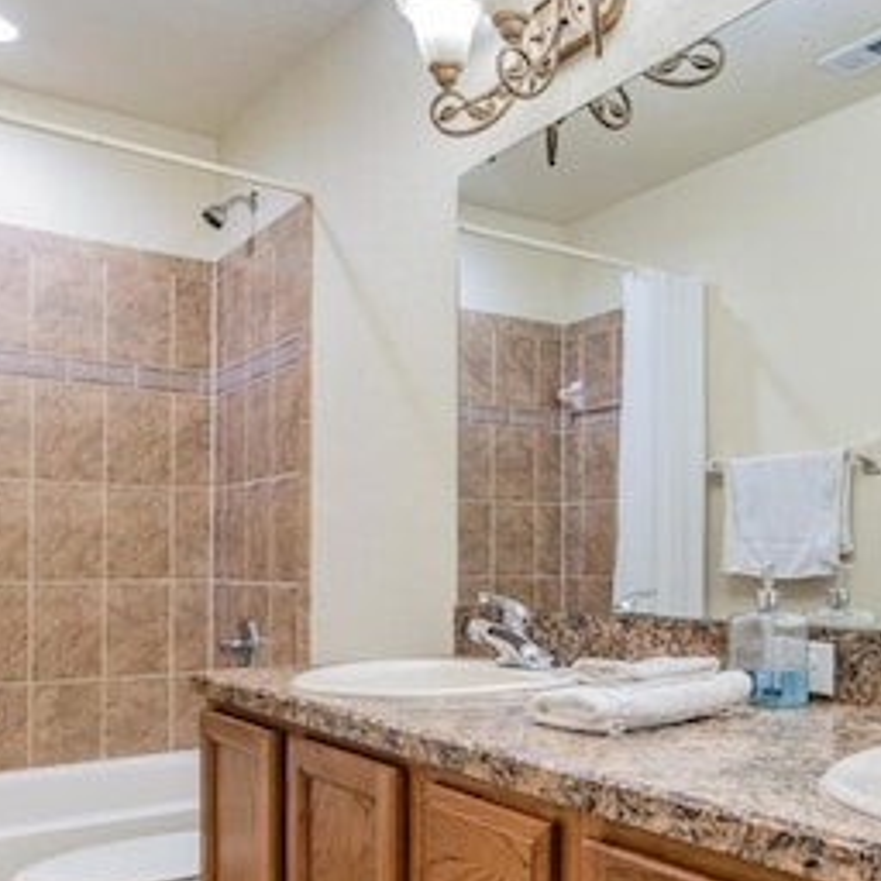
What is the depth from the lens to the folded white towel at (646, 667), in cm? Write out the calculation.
Edges: (571, 672), (722, 666)
Real size across the view ~ 20.8 cm
Size in pixels = sqrt((722 - 571)**2 + (672 - 666)**2) = 151 px
Focal length ~ 1040 px
Distance = focal length * real size / size in pixels = 1040 * 20.8 / 151 = 143.3 cm
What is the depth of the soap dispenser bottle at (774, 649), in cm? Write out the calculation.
Edges: (767, 575), (770, 707)
Real size across the view ~ 18.5 cm
Size in pixels = sqrt((770 - 767)**2 + (707 - 575)**2) = 132 px
Distance = focal length * real size / size in pixels = 1040 * 18.5 / 132 = 145.8 cm
